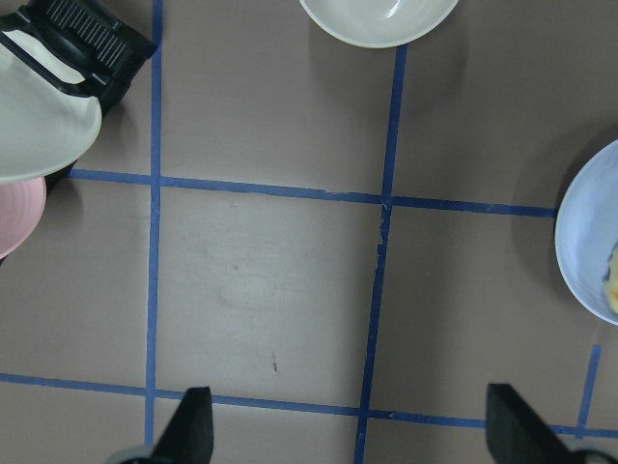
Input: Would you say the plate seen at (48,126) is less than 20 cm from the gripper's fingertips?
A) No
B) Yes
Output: A
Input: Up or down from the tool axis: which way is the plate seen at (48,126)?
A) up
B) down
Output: A
